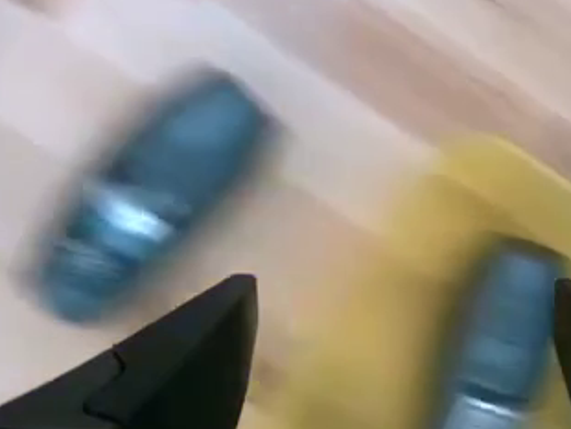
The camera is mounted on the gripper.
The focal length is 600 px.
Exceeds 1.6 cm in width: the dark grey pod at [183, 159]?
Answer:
yep
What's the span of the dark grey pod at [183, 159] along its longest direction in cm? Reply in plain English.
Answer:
About 10.9 cm.
